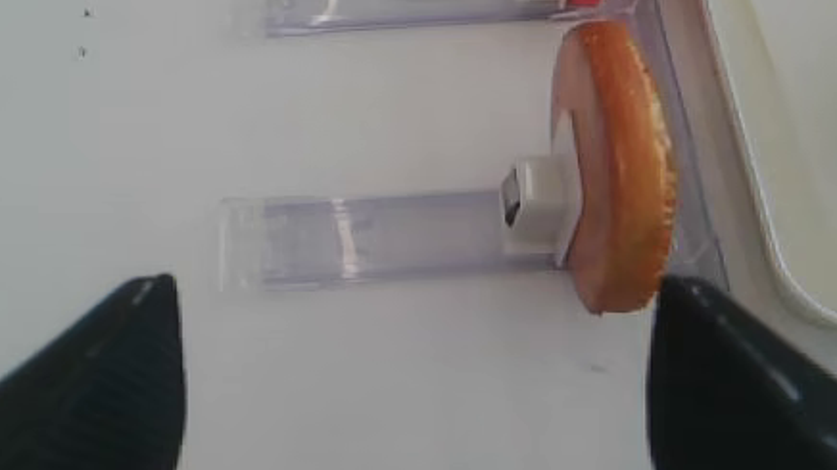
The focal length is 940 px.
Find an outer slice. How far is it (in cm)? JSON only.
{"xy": [601, 79], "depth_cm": 28.4}
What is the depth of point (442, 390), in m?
0.328
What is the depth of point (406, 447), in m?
0.319
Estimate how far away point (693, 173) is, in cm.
36.8
